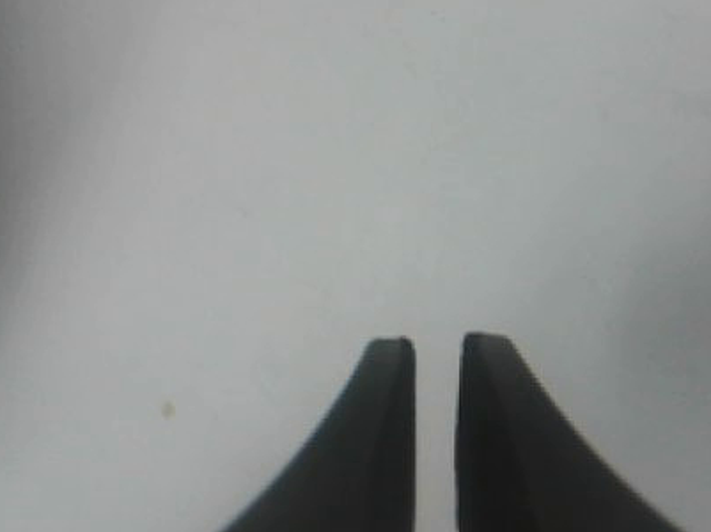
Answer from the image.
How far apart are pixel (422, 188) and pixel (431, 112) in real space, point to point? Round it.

2 cm.

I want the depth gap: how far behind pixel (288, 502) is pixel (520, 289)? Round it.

17 cm.

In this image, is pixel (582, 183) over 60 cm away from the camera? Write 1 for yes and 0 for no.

0

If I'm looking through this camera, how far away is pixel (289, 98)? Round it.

27 cm.

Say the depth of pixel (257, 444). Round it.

28 cm.

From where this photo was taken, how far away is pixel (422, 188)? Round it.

26 cm.

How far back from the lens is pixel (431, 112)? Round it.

26 cm.

